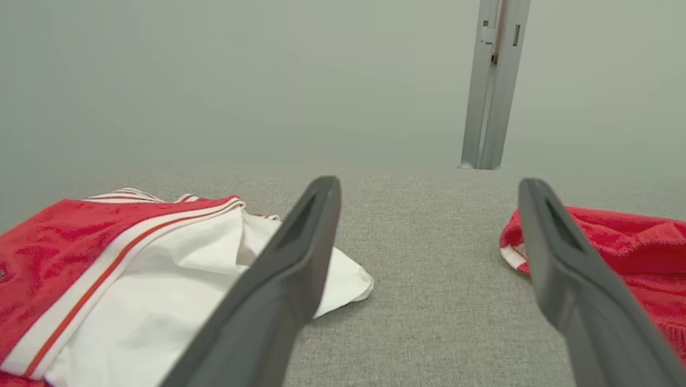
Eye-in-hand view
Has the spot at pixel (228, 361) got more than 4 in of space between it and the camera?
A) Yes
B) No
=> B) No
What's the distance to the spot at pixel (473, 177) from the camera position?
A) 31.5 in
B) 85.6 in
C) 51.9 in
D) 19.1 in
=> D) 19.1 in
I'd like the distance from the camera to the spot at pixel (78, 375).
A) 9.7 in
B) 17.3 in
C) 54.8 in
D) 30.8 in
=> A) 9.7 in
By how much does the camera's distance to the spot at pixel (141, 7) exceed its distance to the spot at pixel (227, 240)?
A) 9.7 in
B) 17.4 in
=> B) 17.4 in
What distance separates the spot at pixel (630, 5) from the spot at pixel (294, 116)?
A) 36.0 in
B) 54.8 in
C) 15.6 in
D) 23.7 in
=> D) 23.7 in
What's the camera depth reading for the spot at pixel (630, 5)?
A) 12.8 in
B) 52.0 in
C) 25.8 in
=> C) 25.8 in
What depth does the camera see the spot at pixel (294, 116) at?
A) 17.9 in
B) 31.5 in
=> B) 31.5 in
